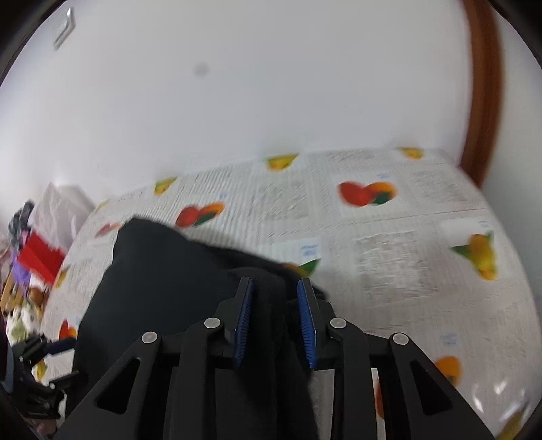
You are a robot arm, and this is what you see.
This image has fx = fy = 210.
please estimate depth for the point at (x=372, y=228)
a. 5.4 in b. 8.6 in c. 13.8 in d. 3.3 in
b
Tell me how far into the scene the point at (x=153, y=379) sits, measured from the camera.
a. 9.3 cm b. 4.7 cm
b
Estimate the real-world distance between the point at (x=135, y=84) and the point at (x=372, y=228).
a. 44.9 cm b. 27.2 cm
a
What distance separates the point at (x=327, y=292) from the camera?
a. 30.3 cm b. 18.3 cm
b
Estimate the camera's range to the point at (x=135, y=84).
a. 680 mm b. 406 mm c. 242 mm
c
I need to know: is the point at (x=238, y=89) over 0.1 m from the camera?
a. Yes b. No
a
